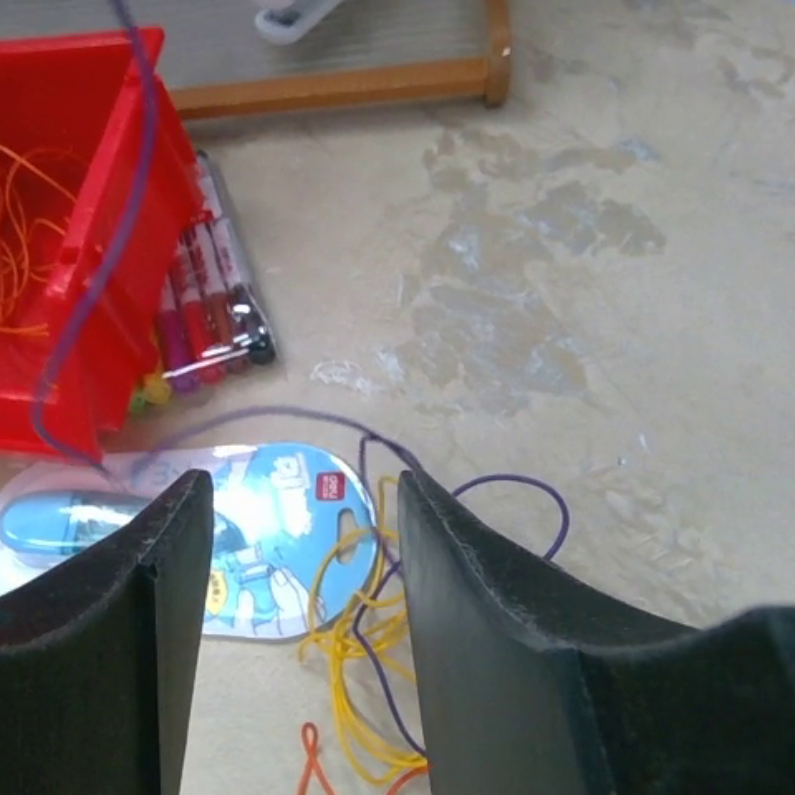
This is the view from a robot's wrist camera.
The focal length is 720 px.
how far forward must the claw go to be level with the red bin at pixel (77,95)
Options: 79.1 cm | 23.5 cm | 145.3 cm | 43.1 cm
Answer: 23.5 cm
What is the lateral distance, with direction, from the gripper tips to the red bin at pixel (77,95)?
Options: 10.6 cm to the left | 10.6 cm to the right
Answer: 10.6 cm to the left
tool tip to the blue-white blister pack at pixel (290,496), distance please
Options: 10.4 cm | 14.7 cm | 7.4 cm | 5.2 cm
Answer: 14.7 cm
